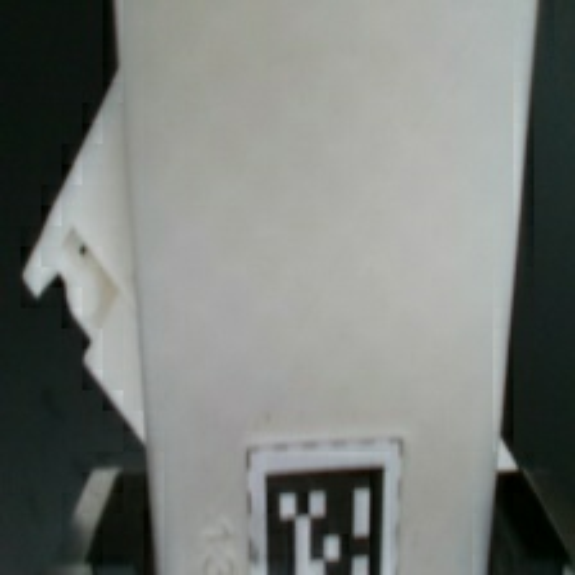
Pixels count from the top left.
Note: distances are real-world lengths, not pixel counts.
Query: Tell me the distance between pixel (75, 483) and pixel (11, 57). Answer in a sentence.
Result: The direct distance between pixel (75, 483) and pixel (11, 57) works out to 0.137 m.
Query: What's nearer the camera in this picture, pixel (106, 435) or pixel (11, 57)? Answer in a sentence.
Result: In this photo, of pixel (106, 435) and pixel (11, 57), the one closer to the camera is pixel (11, 57).
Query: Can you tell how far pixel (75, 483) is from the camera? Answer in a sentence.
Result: The distance between the lens and pixel (75, 483) is 0.242 m.
